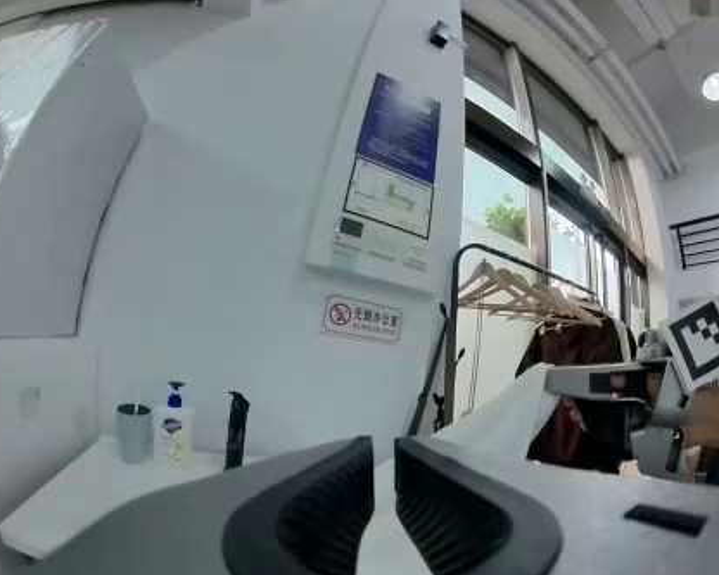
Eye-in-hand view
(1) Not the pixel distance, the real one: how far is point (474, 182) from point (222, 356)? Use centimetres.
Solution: 171.4
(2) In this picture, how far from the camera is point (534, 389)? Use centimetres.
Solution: 21.5
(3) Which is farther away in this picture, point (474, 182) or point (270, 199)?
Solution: point (474, 182)
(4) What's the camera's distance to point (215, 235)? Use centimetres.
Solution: 69.0
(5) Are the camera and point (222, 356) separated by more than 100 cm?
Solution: No.
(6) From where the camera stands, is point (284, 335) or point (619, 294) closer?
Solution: point (284, 335)
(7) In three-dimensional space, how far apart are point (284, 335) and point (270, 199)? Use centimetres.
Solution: 40.4
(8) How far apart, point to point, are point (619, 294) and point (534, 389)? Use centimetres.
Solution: 330.7
